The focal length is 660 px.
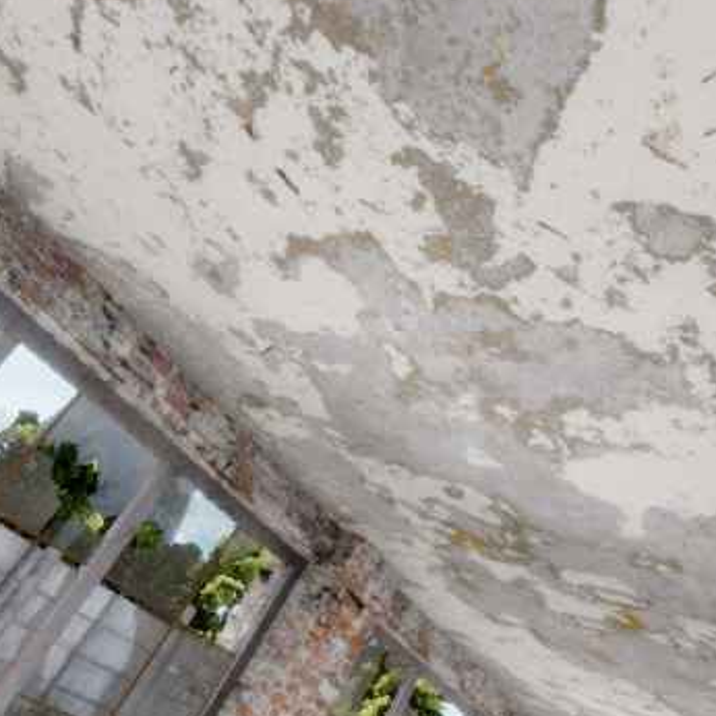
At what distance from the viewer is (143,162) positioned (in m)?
2.34

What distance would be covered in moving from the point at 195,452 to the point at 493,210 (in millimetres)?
2541

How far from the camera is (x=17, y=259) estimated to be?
309cm

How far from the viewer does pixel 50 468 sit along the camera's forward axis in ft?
70.7

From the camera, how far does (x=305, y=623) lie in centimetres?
415

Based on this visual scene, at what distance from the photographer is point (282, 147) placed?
1929 mm

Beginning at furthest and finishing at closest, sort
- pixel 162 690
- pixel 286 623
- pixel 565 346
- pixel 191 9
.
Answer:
pixel 162 690
pixel 286 623
pixel 565 346
pixel 191 9

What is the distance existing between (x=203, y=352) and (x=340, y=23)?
6.70ft

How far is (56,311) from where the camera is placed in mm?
3198

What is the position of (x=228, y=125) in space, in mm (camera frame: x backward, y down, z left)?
(-1979, -613, 341)

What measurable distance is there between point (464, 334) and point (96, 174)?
1436 millimetres

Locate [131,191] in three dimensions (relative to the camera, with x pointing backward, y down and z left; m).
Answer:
(-2.52, -0.55, 0.78)

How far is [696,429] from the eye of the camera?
186cm

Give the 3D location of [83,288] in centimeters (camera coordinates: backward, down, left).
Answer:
(-329, -29, 125)

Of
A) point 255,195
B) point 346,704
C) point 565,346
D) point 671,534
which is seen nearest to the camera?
point 565,346

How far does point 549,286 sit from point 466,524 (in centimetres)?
189

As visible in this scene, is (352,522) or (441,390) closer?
(441,390)

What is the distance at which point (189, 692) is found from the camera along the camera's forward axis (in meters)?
4.23

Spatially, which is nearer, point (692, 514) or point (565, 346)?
point (565, 346)

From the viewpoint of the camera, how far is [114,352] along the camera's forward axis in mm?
3392

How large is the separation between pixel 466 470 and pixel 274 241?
1.28 metres

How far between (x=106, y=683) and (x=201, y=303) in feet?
65.1

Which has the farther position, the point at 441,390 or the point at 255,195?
the point at 441,390
